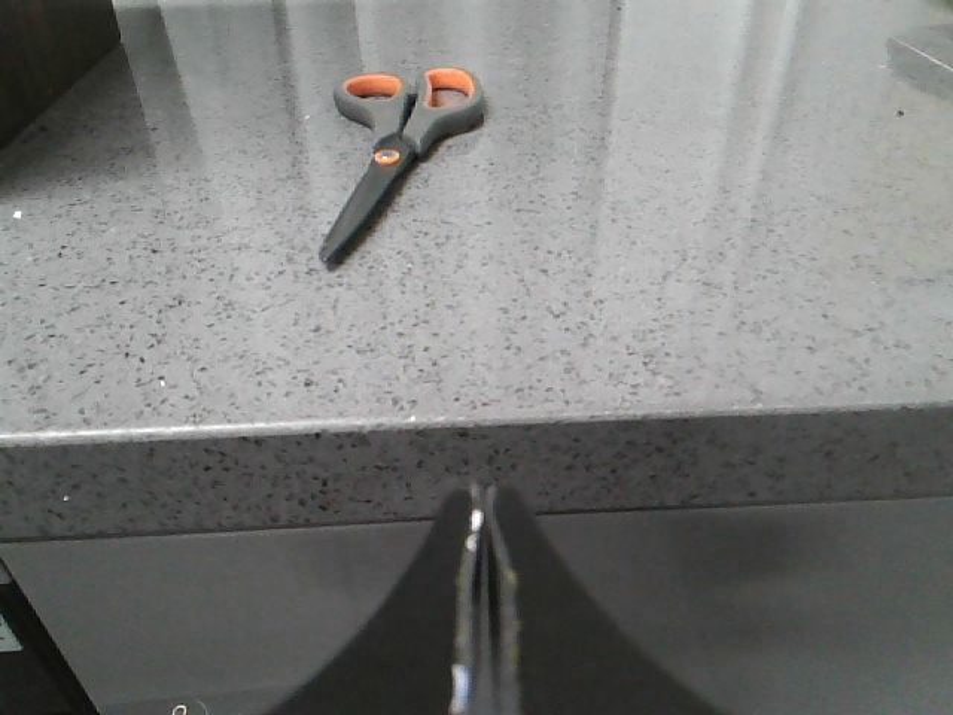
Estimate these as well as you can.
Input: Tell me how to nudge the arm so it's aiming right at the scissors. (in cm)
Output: 3.2 centimeters to the left / 4.8 centimeters up.
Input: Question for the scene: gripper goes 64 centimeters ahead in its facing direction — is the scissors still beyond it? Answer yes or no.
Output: No.
